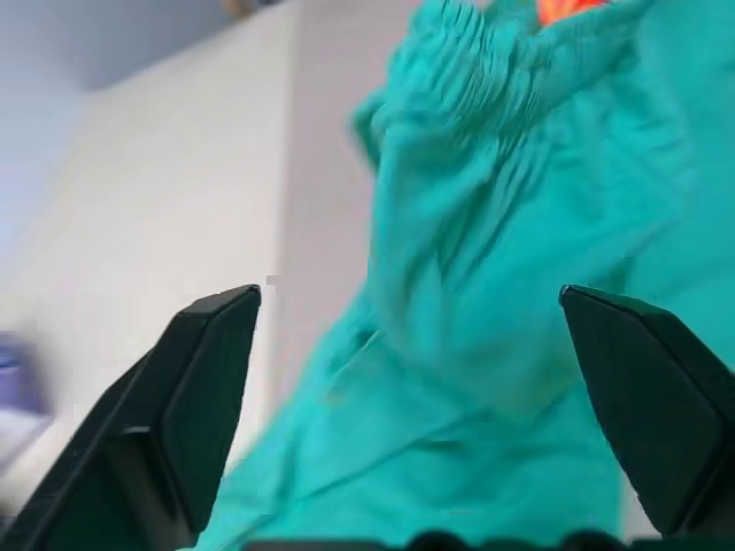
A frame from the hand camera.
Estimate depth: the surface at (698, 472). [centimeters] About 6.5 centimeters.
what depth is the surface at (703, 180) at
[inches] The depth is 8.7 inches.
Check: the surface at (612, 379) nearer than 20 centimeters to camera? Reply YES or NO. YES.
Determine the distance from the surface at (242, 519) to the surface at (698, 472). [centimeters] Looks like 22.8 centimeters.
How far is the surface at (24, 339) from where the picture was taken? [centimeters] The surface at (24, 339) sits about 45.1 centimeters away.
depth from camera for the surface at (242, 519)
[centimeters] Maybe 23.6 centimeters.
